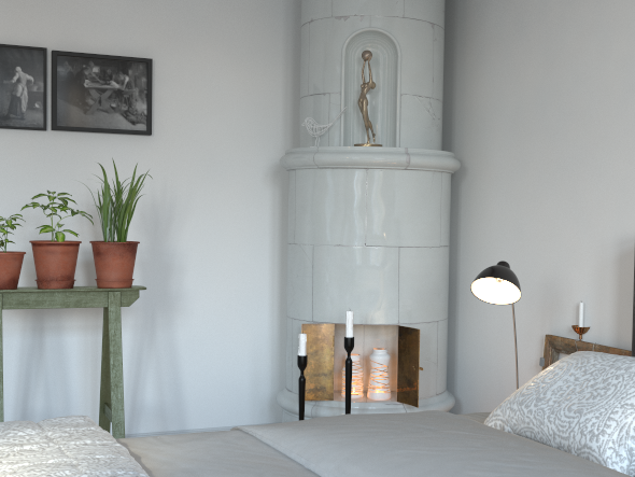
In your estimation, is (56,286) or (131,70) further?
(131,70)

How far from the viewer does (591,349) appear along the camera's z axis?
3.32 meters

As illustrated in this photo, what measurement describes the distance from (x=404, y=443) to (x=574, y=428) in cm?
41

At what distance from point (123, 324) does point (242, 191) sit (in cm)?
80

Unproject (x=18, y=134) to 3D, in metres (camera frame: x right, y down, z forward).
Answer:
(-1.23, -0.43, 4.06)

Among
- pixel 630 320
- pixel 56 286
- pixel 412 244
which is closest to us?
pixel 630 320

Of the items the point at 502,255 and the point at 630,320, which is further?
the point at 502,255

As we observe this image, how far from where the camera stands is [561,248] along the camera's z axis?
3.55 m

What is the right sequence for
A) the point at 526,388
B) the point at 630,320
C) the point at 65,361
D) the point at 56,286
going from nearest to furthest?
1. the point at 526,388
2. the point at 630,320
3. the point at 56,286
4. the point at 65,361

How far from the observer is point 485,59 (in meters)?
4.07

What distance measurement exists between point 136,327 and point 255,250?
0.64 metres

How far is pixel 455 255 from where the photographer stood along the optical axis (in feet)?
14.1

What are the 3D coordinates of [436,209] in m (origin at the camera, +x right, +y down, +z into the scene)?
(0.49, -0.12, 3.94)

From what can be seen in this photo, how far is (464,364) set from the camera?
422cm

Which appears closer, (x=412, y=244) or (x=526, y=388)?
(x=526, y=388)

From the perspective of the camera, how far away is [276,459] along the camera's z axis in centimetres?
204

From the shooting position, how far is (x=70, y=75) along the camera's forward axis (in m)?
4.11

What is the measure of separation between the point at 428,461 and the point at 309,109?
2.48m

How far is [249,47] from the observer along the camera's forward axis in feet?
14.5

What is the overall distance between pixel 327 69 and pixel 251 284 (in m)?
1.09

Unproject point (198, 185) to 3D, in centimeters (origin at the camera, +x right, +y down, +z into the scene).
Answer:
(-53, -24, 434)

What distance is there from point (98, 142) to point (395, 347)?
1547 mm

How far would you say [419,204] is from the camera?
153 inches
